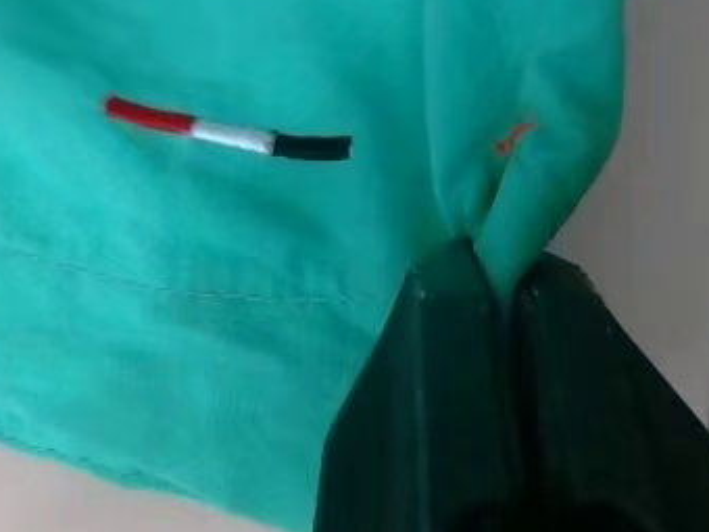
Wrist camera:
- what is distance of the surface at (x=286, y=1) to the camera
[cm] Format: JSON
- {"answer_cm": 11.4}
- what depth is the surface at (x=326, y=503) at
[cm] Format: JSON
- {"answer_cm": 6.7}
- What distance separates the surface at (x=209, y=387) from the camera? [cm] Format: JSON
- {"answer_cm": 11.5}
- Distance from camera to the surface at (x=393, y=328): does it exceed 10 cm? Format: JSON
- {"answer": false}
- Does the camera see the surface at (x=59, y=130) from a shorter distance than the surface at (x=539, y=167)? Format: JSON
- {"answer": false}
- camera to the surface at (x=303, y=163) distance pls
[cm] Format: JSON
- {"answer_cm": 11.1}
